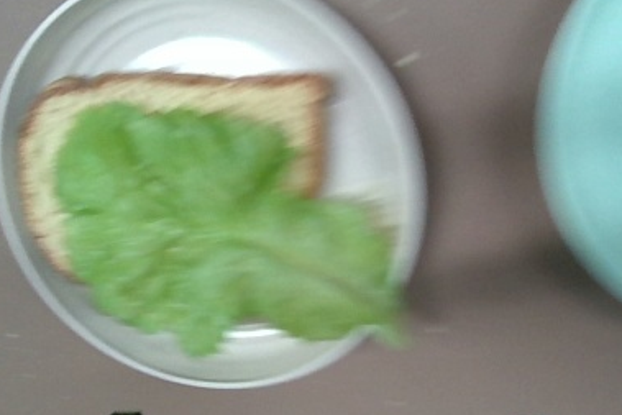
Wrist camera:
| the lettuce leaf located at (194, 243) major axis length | 6 inches |
